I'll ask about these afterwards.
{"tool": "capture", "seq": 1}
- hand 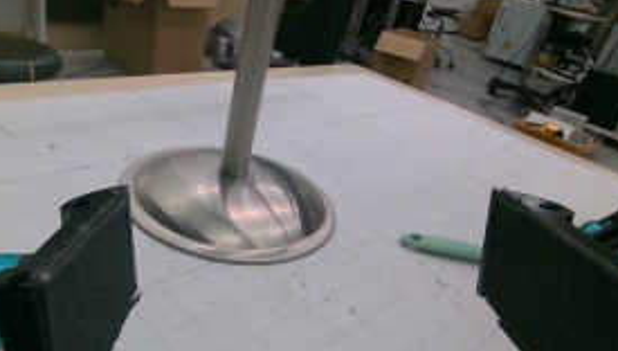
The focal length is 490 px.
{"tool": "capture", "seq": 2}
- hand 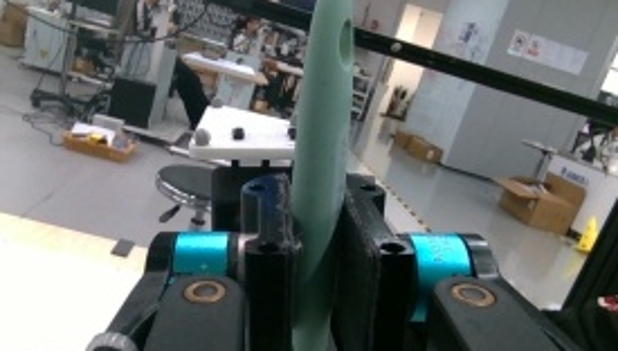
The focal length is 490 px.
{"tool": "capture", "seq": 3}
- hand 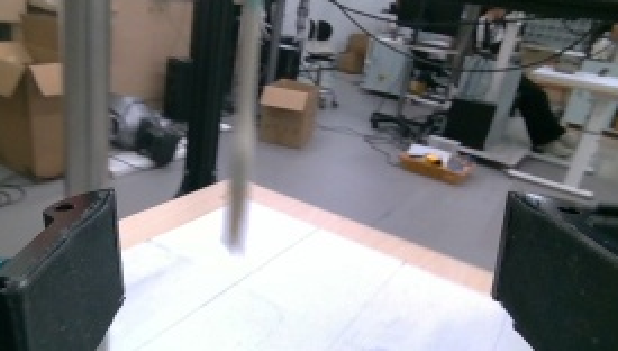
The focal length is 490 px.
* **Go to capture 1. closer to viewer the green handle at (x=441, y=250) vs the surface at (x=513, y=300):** The surface at (x=513, y=300).
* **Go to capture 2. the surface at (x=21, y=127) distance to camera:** 2826 mm.
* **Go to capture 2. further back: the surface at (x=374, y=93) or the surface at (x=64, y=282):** The surface at (x=374, y=93).
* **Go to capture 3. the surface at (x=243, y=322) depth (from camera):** 460 mm.
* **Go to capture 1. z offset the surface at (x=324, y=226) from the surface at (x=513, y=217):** 233 mm.
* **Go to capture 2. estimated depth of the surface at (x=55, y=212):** 1932 mm.
